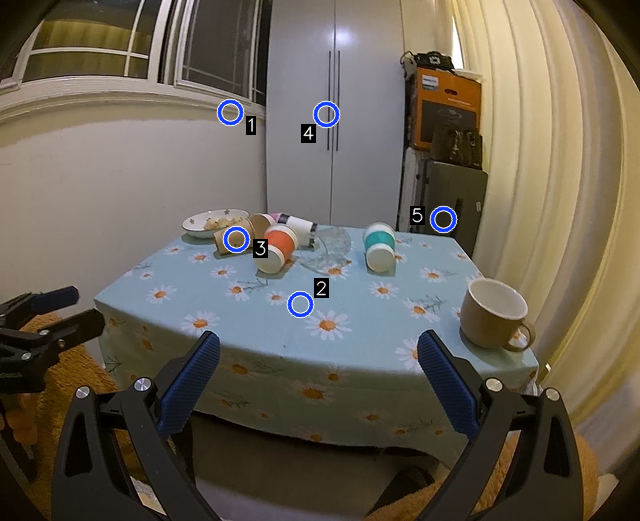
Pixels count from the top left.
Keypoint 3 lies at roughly 52.5 centimetres from the camera.
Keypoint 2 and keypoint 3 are 24.3 centimetres apart.
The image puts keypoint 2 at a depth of 38.1 centimetres.
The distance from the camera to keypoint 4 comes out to 151.6 centimetres.
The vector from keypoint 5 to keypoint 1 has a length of 137.7 centimetres.
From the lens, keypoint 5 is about 121.8 centimetres away.
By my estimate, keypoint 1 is 119.0 centimetres from the camera.
